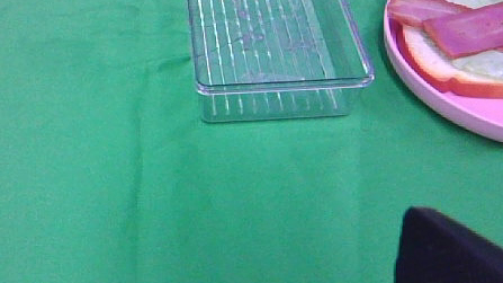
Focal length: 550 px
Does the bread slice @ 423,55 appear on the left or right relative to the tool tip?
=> Easy: right.
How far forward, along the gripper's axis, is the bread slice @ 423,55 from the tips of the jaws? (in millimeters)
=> About 339 mm.
